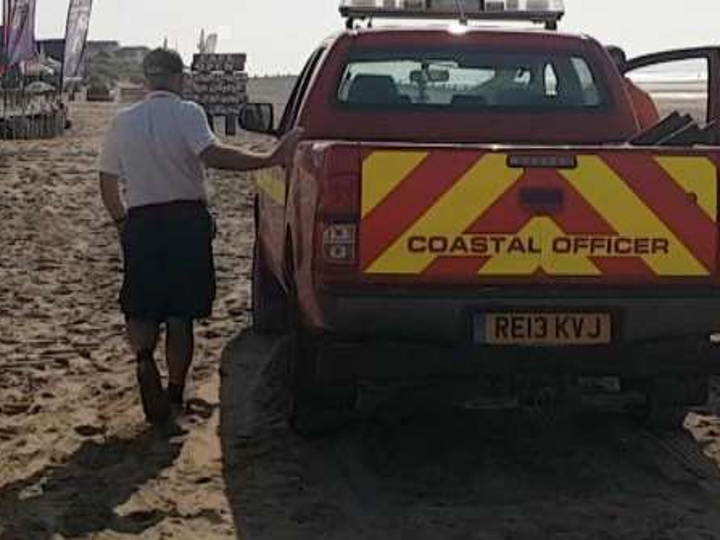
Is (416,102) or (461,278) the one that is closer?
(461,278)

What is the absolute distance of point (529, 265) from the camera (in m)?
6.11

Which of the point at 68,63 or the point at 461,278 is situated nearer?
the point at 461,278

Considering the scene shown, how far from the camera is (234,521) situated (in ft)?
19.2

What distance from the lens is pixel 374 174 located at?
6.06m

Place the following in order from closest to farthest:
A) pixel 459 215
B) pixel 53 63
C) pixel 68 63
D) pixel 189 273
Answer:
pixel 459 215, pixel 189 273, pixel 68 63, pixel 53 63

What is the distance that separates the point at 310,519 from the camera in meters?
5.86

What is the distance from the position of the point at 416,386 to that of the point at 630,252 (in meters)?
1.02

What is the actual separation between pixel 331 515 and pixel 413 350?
71 centimetres

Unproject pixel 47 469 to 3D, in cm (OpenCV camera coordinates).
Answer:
(-130, 83, 660)

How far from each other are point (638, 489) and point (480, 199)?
4.38 ft

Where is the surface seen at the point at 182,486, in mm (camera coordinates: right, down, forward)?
(-708, 864, 6343)

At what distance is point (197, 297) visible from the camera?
719 centimetres

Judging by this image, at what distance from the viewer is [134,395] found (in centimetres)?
805

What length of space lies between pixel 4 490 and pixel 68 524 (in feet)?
1.97

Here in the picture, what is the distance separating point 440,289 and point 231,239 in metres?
8.91

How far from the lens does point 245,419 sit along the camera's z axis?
7.46 m

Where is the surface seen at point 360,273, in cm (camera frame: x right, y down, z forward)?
(0, 1, 610)

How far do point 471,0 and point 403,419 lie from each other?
8.52 feet

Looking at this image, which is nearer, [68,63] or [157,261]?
[157,261]

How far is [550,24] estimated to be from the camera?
8810 millimetres

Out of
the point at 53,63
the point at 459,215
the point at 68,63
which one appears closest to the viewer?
the point at 459,215

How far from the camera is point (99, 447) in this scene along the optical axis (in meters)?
6.98
